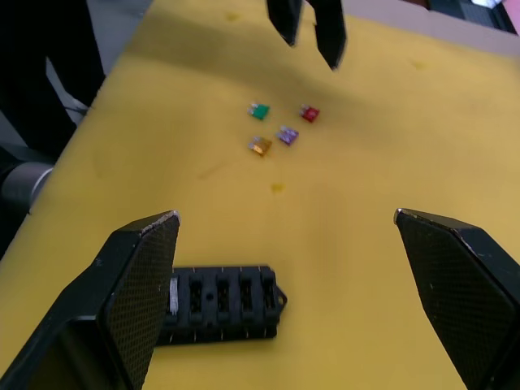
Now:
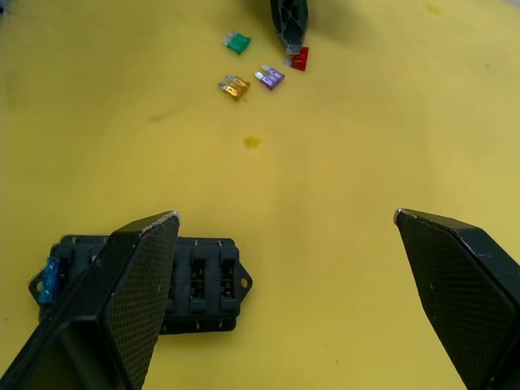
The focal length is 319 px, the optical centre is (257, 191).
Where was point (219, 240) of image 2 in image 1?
[259, 267]
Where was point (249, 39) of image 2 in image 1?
[268, 107]
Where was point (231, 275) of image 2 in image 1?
[271, 291]
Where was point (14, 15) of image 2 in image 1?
[97, 111]
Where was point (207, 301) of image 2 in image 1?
[254, 313]
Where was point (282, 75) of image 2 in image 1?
[296, 132]
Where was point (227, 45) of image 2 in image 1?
[252, 114]
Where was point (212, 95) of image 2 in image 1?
[243, 154]
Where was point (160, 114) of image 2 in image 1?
[205, 172]
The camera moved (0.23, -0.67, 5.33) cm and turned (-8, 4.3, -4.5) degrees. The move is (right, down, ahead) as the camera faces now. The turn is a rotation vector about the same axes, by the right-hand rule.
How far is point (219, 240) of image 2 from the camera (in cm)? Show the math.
In image 1: (259, 267)
Lens distortion: small
Without the rotation = (259, 267) rotated by (8, -4.3, 4.5) degrees = (231, 220)
Shift in y = 220 - 240 = -20 px
Pixels from centre = 220 - 191 = 29 px
Depth = (focal length * move down - pixels from centre * move ahead) / shift = (319 * (-0.67) - 29 * 5.33) / (-20) = (-213.73 - 154.57) / (-20) = -368.3 / (-20) = 18.4 cm
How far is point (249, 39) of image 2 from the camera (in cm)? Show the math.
In image 1: (268, 107)
Lens distortion: small
Without the rotation = (268, 107) rotated by (8, -4.3, 4.5) degrees = (253, 58)
Shift in y = 58 - 39 = 19 px
Pixels from centre = 58 - 191 = -133 px
Depth = (focal length * move down - pixels from centre * move ahead) / shift = (319 * (-0.67) - (-133) * 5.33) / 19 = (-213.73 - (-708.89)) / 19 = 495.16 / 19 = 26.1 cm
